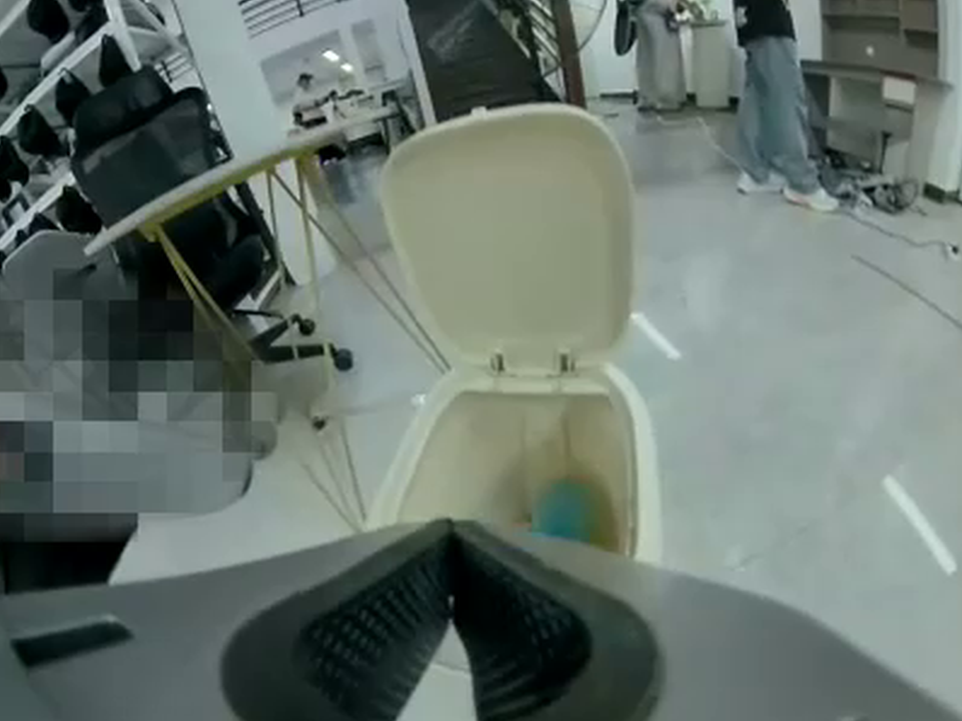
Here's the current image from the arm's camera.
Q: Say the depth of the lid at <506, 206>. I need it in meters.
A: 0.257
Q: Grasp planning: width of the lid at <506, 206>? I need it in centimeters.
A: 18.6
